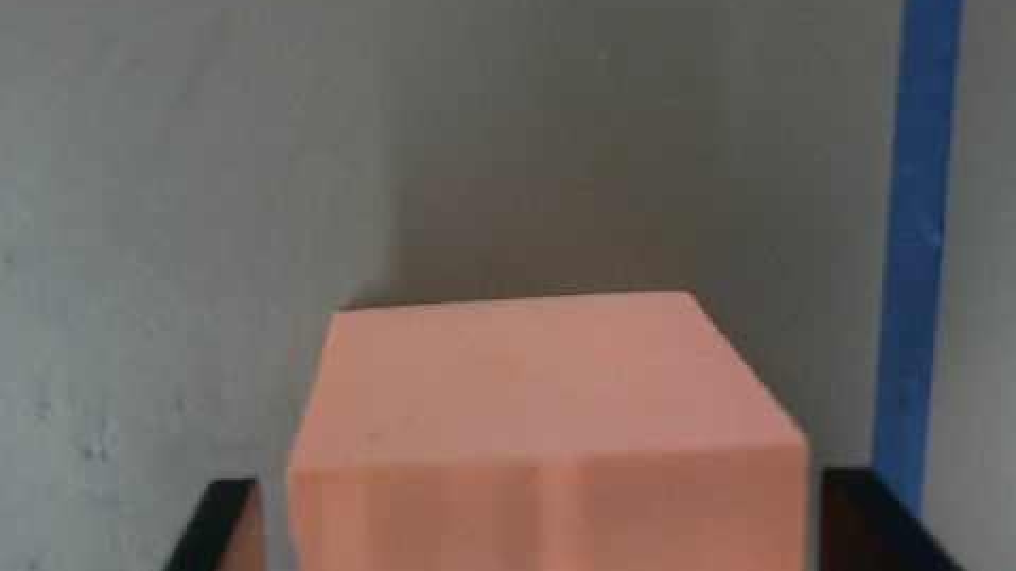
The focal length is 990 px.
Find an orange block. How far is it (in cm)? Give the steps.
Position in the image: (565, 474)
Edges: (289, 473), (804, 473)
Span in pixels = 804 - 289 = 515 px
Actual span ~ 6.4 cm
Distance from the camera = focal length * actual span / span in pixels = 990 * 6.4 / 515 = 12.3 cm
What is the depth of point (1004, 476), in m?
0.179
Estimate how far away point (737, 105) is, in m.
0.167
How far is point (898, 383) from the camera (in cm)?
17.6
